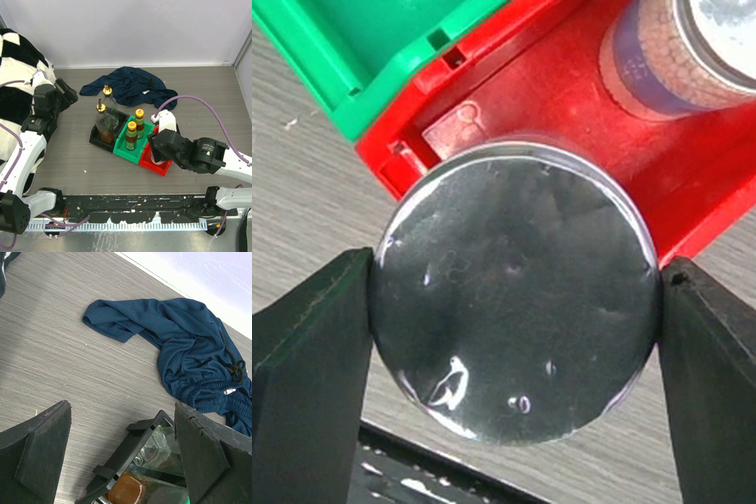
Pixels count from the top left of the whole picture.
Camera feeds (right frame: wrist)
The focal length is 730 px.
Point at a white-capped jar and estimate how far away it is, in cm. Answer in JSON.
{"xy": [516, 293], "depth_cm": 13.5}
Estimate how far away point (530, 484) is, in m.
0.355
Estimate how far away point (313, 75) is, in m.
0.314
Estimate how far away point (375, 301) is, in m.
0.139
